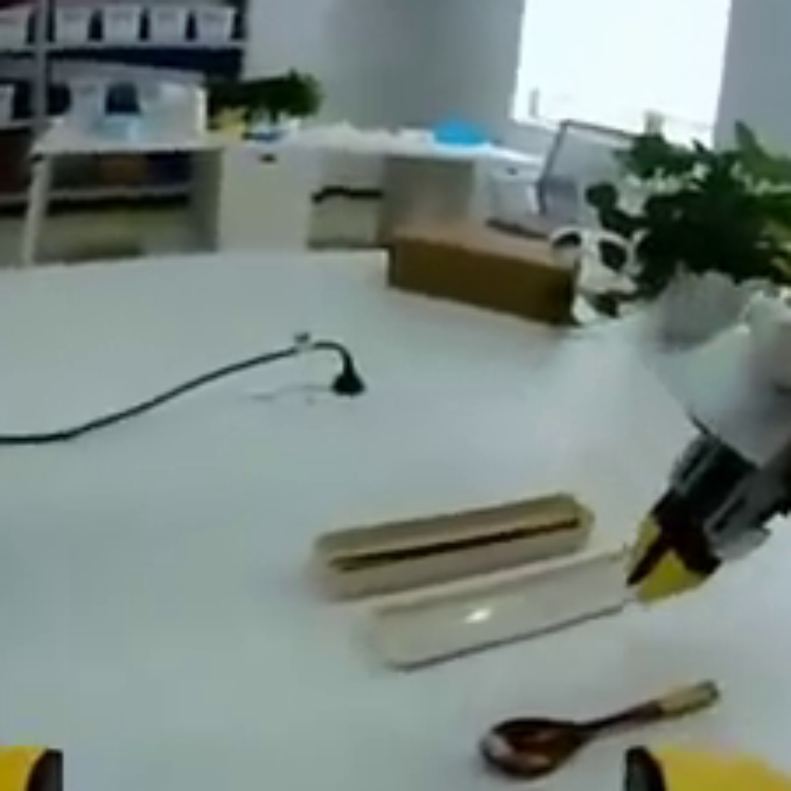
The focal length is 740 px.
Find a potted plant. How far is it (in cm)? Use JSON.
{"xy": [736, 215], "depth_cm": 102.9}
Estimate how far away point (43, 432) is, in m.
0.686
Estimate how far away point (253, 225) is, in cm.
323.8
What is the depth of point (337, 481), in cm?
66.2
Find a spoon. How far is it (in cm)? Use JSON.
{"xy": [526, 750], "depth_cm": 38.8}
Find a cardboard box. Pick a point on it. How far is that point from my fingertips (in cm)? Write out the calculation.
Where the fingertips would meet: pixel (357, 702), depth ≈ 12.4 cm
Cardboard box: pixel (481, 267), depth ≈ 114.1 cm
Forward = object depth − fingertip depth = 114.1 − 12.4 = 101.7 cm
Right of the fingertips ≈ 17.4 cm
Down from the fingertips ≈ -28.5 cm
Total distance = √(forward² + right² + down²) = √(101.7² + 17.4² + (-28.5)²) = 107.0 cm
